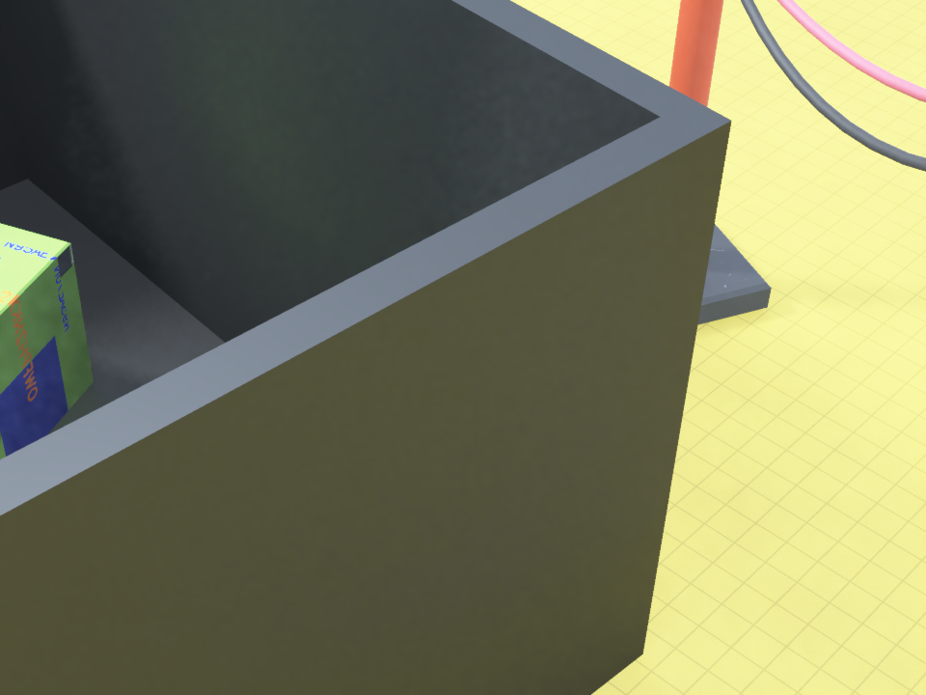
the spot at <738, 290> camera depth: 690 millimeters
distance from camera to the spot at <802, 152>: 801 millimeters
range the spot at <738, 290> to the spot at <460, 542>: 300 millimeters
true distance the spot at <494, 347> to the spot at <318, 626>: 83 millimeters
farthest of the spot at <757, 212> and the spot at <494, 347>: the spot at <757, 212>
the spot at <318, 626> camera distance: 398 millimeters
the spot at <460, 542> camera distance: 426 millimeters
the spot at <13, 540> z-depth: 305 millimeters
